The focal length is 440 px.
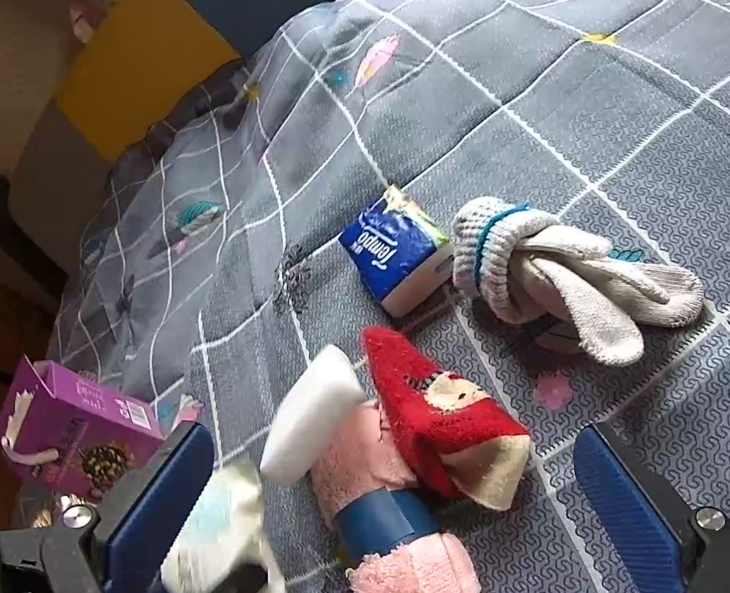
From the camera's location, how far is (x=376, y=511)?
171 millimetres

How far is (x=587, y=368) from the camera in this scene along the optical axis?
176 millimetres

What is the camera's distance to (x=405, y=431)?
17.7cm

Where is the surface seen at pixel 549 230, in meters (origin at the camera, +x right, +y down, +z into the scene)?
(0.081, -0.029, 0.176)

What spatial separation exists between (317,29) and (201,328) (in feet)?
1.221

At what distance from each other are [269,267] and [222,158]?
0.332 m

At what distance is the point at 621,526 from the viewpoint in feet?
0.239

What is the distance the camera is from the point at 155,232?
1.883 ft

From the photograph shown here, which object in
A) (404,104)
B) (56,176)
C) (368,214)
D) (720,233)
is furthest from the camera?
(56,176)

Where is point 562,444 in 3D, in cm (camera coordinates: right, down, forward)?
(8.5, 6.5, 16.8)

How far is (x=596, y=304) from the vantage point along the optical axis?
0.490ft

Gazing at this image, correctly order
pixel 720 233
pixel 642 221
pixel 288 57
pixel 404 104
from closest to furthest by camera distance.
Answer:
pixel 720 233 → pixel 642 221 → pixel 404 104 → pixel 288 57

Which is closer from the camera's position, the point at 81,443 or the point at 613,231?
the point at 613,231

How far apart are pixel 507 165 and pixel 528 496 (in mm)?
197

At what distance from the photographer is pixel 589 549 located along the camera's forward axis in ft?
0.448

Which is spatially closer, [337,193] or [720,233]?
[720,233]

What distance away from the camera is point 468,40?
0.319m

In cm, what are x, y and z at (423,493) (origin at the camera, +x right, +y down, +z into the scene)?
(2.6, 9.2, 18.6)

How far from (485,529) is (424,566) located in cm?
3.7

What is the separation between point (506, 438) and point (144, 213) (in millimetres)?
630

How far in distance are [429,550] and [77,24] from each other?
1.252m

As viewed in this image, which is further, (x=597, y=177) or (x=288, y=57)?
(x=288, y=57)

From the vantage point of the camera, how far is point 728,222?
15.4cm
